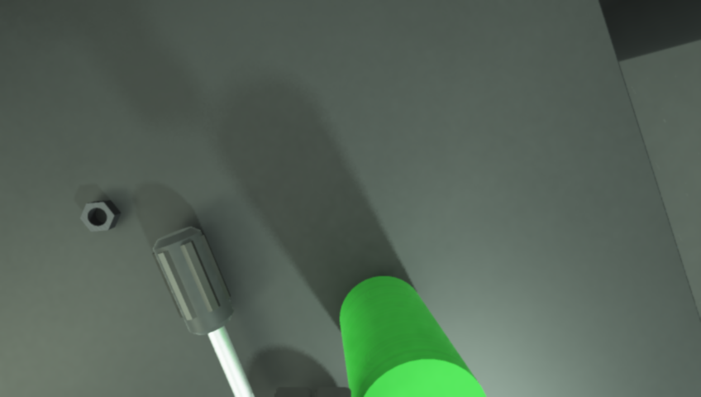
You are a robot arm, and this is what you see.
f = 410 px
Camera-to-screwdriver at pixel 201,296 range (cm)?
Estimated at 17.6 centimetres.
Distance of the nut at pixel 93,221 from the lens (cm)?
Roughly 18.5 centimetres from the viewpoint.
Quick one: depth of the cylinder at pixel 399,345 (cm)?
Depth: 13.6 centimetres.
